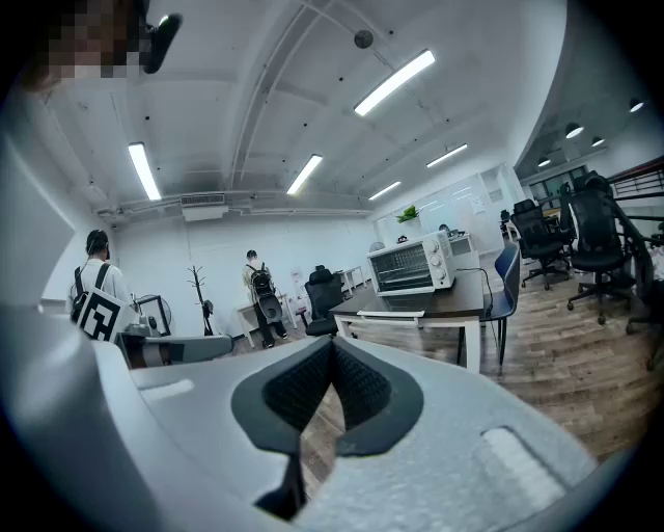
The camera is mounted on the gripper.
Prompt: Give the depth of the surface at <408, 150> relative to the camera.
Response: ~3.77 m

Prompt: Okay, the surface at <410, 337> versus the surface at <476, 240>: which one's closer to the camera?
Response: the surface at <410, 337>

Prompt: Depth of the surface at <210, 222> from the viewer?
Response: ~3.16 m

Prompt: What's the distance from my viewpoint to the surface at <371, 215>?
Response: ~6.14 m

